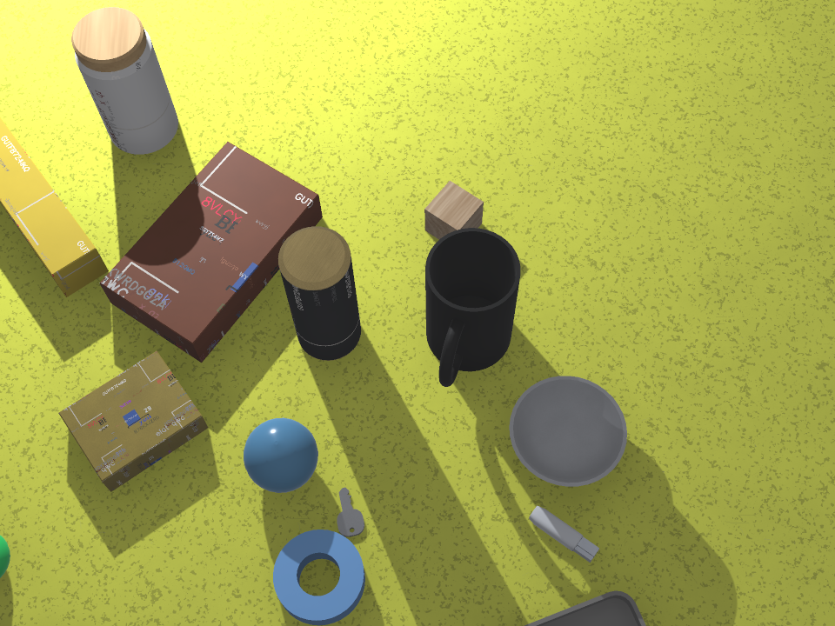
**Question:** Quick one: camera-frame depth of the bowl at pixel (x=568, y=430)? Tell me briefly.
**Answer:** Approximately 34.4 inches.

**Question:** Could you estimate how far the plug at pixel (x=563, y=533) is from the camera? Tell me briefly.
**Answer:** Estimated at 32.7 inches.

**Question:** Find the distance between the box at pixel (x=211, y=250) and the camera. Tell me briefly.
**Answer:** I'd estimate 35.9 inches.

